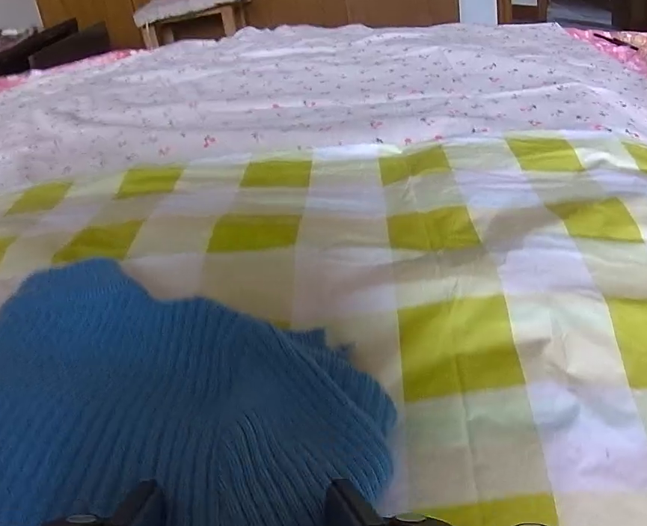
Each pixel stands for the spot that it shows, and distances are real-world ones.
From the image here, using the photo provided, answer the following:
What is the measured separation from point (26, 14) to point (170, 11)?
76.3 cm

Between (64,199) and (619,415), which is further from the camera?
(64,199)

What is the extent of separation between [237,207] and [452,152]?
18.5cm

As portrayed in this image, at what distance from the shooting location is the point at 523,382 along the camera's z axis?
23.2 centimetres

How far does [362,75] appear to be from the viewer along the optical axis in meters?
0.694

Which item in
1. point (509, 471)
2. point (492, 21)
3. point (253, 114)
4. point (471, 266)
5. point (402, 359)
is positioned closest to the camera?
point (509, 471)

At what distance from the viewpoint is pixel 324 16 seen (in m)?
1.998

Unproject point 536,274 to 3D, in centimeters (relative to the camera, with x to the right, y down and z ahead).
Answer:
(11.5, 0.3, 28.6)

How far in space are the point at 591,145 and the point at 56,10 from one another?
7.456 feet

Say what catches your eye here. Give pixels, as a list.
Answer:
- sweater (155,411)

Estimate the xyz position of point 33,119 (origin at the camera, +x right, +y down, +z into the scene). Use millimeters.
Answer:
(-442, -243, 776)

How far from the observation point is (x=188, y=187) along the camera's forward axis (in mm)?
445

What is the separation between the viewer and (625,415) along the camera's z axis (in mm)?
213

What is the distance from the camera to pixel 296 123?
1.804ft

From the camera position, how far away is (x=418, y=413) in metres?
0.227

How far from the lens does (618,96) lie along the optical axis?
0.571 meters

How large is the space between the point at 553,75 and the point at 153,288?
53.8 centimetres

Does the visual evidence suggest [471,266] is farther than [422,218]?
No
